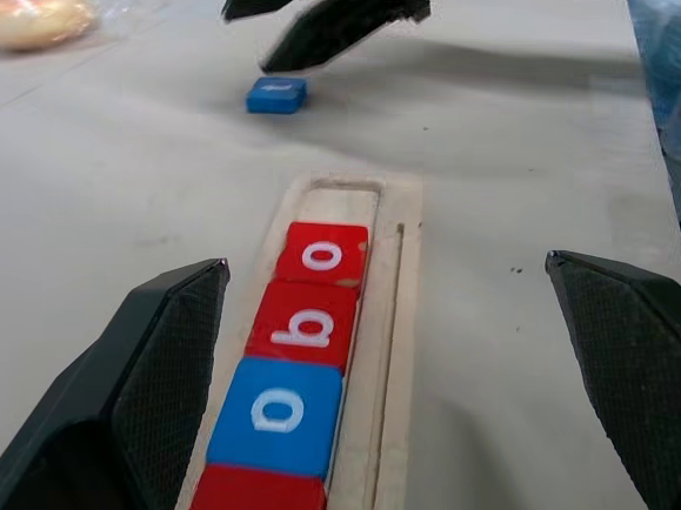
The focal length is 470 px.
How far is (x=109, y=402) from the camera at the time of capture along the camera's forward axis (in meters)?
0.058

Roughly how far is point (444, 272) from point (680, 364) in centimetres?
10.2

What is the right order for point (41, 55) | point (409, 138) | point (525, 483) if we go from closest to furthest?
point (525, 483) → point (409, 138) → point (41, 55)

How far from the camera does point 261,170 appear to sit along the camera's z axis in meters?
0.211

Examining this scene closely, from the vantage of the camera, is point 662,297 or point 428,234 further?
point 428,234

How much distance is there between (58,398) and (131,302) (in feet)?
0.061

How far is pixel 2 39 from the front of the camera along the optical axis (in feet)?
1.020

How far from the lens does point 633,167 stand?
0.204m

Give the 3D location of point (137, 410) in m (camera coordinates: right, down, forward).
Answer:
(-0.027, 0.021, 0.062)

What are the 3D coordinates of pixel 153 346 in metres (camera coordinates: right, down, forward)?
(-0.027, 0.013, 0.067)

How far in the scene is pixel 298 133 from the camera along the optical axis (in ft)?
0.766

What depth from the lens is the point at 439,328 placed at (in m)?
0.146

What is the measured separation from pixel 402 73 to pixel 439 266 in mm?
160

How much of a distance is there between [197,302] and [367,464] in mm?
61

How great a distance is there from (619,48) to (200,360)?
1.144ft

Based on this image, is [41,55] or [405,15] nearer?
[405,15]

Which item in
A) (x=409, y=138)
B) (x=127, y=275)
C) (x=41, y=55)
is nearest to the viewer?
(x=127, y=275)

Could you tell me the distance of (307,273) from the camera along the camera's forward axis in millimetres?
154

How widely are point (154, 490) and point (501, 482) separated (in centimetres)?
8.1

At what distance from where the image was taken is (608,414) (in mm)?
78

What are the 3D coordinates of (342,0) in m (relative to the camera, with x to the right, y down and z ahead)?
(0.001, -0.124, 0.223)

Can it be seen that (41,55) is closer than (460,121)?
No

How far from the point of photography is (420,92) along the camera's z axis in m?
0.260
